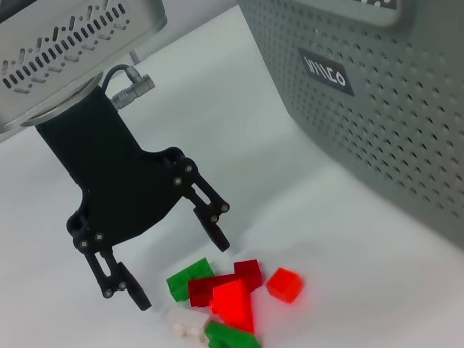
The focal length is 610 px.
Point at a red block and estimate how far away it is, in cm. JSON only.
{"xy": [285, 283], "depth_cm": 37.0}
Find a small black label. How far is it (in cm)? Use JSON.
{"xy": [325, 70], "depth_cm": 35.5}
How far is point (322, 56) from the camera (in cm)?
34.6
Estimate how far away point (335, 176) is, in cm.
44.4
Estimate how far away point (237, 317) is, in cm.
36.5
